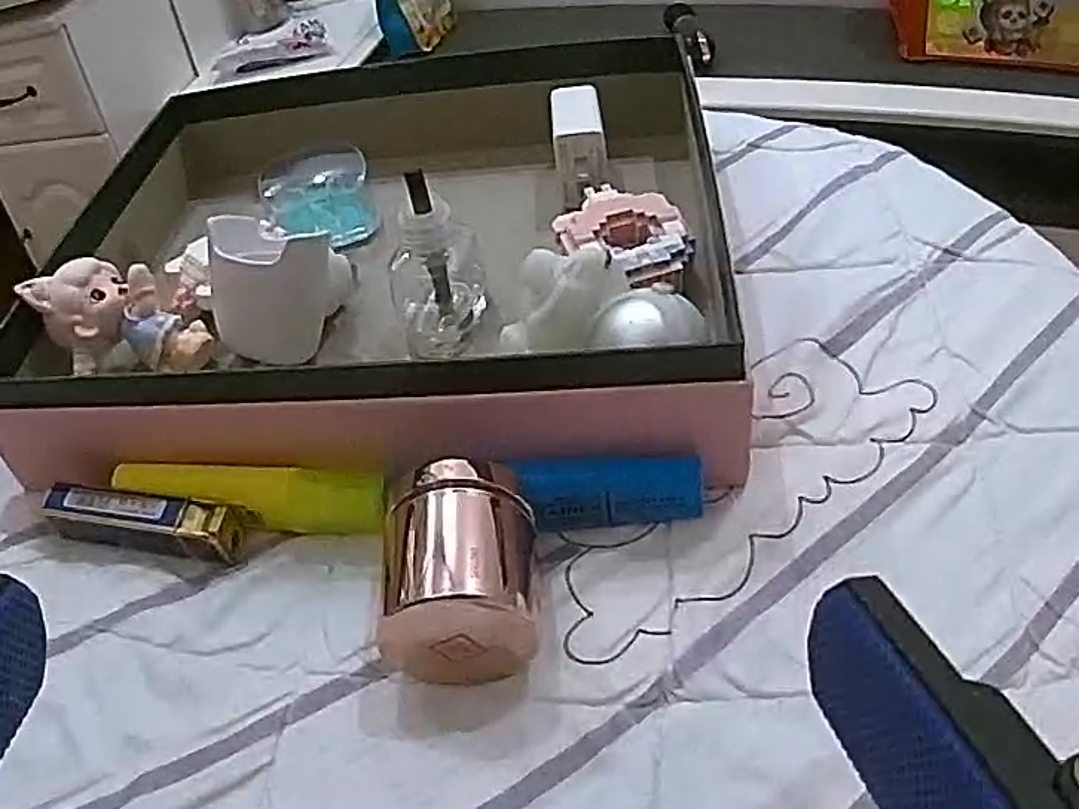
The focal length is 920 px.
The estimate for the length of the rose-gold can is seven centimetres.
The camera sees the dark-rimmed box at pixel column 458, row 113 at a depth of forty-eight centimetres.
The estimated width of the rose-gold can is four centimetres.
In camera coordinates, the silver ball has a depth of twenty-nine centimetres.
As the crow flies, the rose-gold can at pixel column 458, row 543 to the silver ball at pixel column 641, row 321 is nine centimetres.
